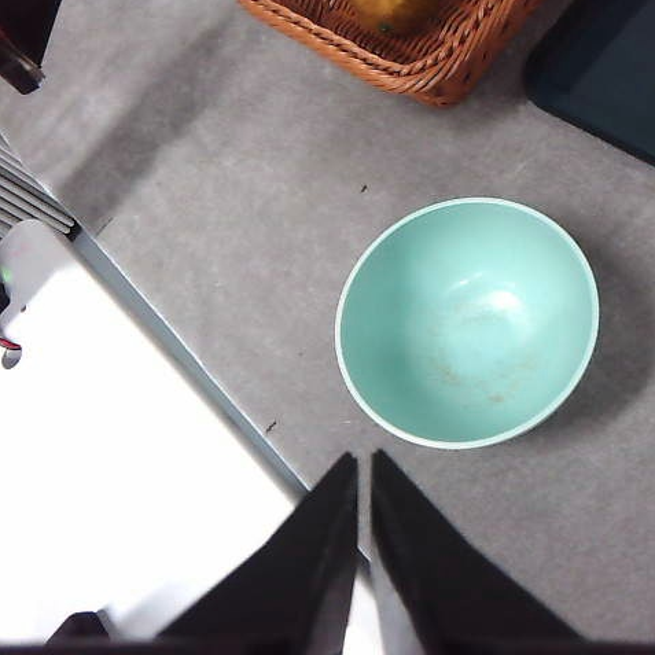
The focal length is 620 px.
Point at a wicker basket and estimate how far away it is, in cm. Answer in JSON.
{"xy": [434, 65], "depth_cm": 32.2}
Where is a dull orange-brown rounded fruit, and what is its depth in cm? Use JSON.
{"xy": [403, 22], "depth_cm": 38.7}
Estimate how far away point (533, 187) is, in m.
0.346
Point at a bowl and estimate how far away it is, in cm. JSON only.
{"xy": [467, 319], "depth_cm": 33.4}
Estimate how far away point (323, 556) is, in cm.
8.2
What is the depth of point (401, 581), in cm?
8.3
